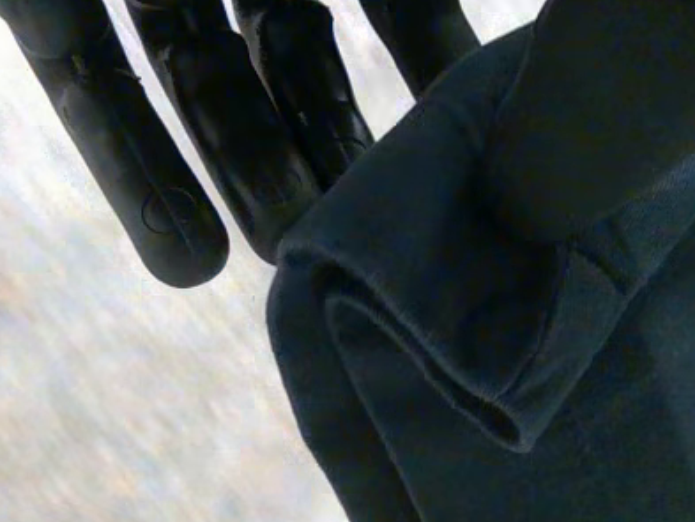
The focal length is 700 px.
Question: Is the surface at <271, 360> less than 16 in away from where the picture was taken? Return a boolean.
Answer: false

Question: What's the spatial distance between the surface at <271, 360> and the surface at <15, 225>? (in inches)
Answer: 11.0 in

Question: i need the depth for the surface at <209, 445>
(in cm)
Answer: 71.0 cm

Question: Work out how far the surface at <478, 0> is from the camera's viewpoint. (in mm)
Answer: 811 mm

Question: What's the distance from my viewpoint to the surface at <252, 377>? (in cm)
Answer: 72.4 cm

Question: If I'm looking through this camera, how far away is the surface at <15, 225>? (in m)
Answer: 0.659 m

